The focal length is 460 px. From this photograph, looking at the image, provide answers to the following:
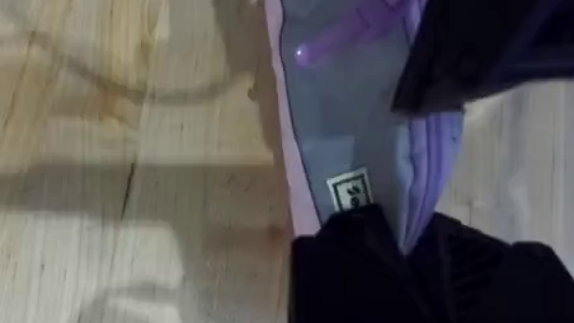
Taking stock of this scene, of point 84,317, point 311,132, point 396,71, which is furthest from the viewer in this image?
point 84,317

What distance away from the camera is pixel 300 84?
21.2 cm

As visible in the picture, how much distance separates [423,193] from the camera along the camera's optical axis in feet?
0.568

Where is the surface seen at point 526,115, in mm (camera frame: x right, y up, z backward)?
(166, 32, -325)

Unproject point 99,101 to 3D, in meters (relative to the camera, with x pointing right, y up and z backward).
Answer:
(-0.103, 0.033, -0.254)

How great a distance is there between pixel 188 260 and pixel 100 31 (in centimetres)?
13.7

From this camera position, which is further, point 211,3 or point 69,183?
point 211,3

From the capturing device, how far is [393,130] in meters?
0.183

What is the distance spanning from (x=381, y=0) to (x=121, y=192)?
0.532 ft

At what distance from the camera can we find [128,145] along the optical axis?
25.4 centimetres

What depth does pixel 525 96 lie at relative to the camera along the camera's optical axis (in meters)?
0.327

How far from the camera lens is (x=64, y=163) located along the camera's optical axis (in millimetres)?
244

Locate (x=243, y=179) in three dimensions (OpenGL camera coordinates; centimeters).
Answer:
(-2.5, -1.1, -26.7)

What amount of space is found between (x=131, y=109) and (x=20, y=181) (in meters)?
0.067

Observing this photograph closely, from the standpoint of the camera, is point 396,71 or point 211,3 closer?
point 396,71

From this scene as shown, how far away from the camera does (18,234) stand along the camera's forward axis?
9.14 inches

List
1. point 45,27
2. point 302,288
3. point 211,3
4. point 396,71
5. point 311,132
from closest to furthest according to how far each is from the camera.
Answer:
point 302,288, point 396,71, point 311,132, point 45,27, point 211,3

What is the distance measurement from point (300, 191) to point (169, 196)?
0.084 metres

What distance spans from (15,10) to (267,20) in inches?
5.45

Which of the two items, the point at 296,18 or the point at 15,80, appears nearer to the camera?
the point at 296,18

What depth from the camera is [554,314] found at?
131 mm

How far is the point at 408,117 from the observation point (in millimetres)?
178

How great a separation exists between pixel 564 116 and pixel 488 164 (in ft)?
0.246
